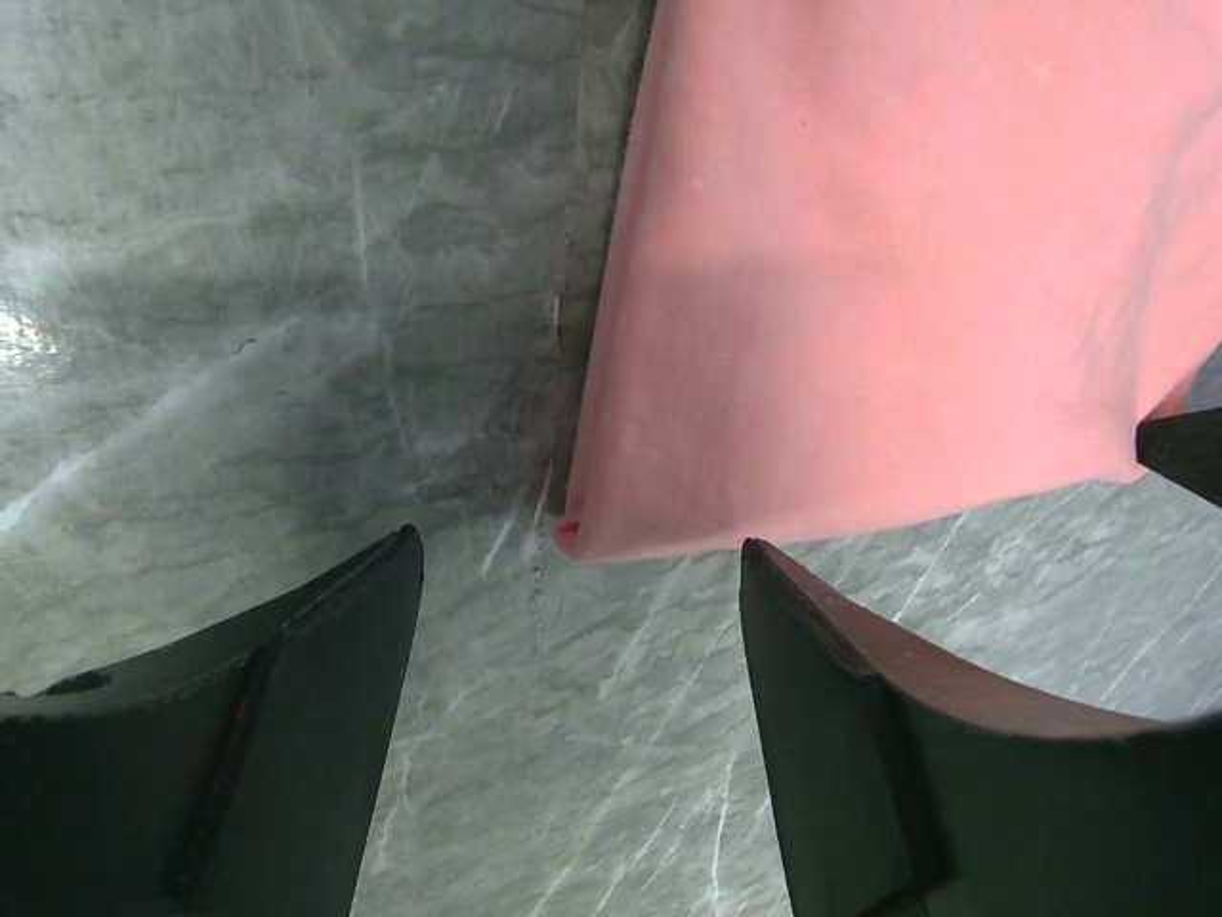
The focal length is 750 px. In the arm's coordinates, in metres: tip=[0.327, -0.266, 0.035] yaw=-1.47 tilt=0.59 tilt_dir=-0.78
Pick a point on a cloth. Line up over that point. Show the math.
Cloth: pixel (913, 262)
Spot straight below the gripper: (535, 498)
Gap right in the picture ≈ 0.086 m
Gap up in the picture ≈ 0.047 m
Picture right, in the arm's axes = (cos(yaw), sin(yaw)) = (cos(-1.47), sin(-1.47)) = (0.101, -0.995)
Picture up, in the arm's axes = (-sin(yaw), cos(yaw)) = (0.995, 0.101)
Move = gap right · picture right + gap up · picture up = 0.086 · (0.101, -0.995) + 0.047 · (0.995, 0.101) = (0.055, -0.081) m
New position = tip + move = (0.327, -0.266) + (0.055, -0.081) = (0.382, -0.347) m
Distance to move = √(0.055² + (-0.081)²) = 0.098 m
Lined up already (within 0.02 m)? 0.098 ≥ 0.02, so no
